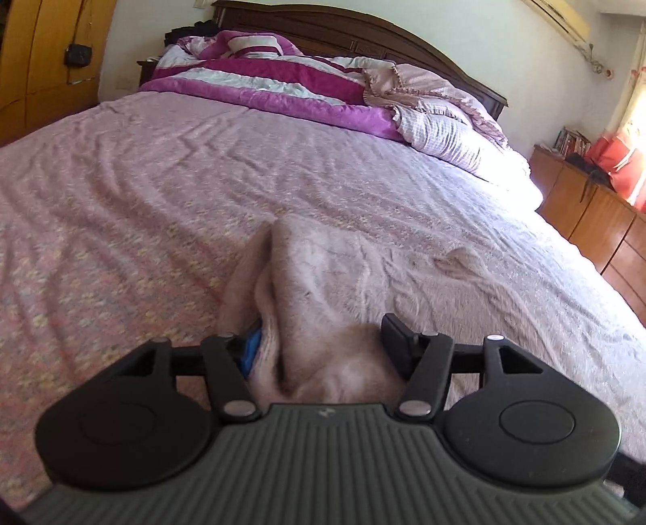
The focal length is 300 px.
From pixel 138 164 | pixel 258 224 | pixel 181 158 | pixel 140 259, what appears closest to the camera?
pixel 140 259

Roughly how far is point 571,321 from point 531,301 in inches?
3.93

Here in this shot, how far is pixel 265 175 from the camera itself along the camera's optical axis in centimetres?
41.9

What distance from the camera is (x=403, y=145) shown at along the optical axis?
1.077 metres

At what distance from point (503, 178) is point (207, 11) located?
2072 millimetres

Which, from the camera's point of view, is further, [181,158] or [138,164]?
[181,158]

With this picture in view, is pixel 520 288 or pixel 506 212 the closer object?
pixel 520 288

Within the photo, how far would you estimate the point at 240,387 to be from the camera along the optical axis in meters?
0.068

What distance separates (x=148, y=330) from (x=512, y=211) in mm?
1003

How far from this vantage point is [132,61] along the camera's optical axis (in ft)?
5.085

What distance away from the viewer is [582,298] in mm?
435

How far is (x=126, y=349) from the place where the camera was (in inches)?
5.29

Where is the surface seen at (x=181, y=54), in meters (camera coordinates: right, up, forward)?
(-0.843, 1.127, 1.309)

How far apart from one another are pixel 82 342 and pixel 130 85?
7.929 feet

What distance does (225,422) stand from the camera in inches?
2.24

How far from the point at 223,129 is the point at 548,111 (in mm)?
2492

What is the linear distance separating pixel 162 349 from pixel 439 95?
1.381m

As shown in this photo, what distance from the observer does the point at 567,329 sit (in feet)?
1.018

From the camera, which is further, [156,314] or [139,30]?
[139,30]

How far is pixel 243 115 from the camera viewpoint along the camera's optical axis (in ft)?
2.620

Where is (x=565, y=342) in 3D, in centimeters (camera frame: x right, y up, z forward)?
(30.0, -11.7, 27.5)

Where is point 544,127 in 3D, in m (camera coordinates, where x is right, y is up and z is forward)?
(1.782, 1.005, 1.830)

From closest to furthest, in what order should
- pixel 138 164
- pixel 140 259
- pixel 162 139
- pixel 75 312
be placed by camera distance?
pixel 75 312, pixel 140 259, pixel 138 164, pixel 162 139
